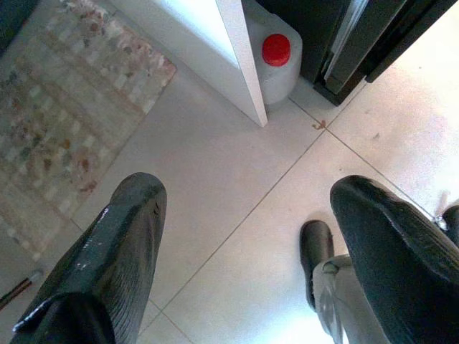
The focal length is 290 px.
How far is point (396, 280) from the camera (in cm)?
6.8
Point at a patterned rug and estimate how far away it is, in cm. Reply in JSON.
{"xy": [65, 122], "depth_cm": 76.1}
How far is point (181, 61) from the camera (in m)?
0.70
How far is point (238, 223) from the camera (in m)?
0.66
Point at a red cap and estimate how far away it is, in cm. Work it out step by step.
Location: (276, 58)
Endpoints: (276, 34), (276, 67)
Apparent size = 67 - 34 = 33 px
Physical size ≈ 4.5 cm
Depth = focal length · physical size / apparent size = 290 · 4.5 / 33 = 39.5 cm
